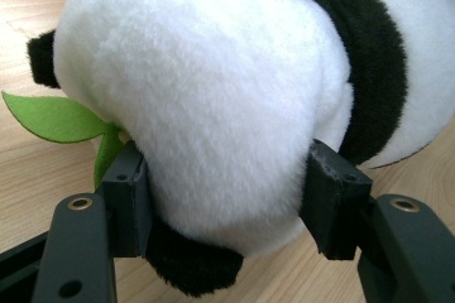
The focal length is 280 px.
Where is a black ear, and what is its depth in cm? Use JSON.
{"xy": [197, 267], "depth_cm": 8.3}
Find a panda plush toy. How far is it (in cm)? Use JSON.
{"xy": [229, 78], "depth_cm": 7.5}
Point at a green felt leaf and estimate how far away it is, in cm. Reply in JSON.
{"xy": [80, 128], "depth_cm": 10.5}
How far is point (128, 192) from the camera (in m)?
0.072
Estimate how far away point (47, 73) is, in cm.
12.1
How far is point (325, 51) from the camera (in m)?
0.089
